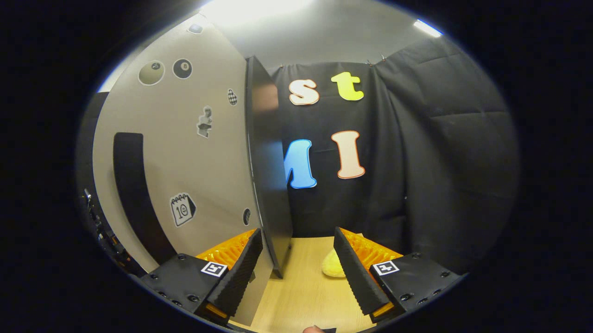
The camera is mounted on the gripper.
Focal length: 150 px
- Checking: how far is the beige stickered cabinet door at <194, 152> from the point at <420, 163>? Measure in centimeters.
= 89.2
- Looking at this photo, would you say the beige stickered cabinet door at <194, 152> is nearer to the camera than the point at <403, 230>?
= Yes
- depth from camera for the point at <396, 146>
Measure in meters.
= 0.703
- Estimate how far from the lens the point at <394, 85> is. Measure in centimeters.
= 63.7
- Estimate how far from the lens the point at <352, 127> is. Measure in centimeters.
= 79.0
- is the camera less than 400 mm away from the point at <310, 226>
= No
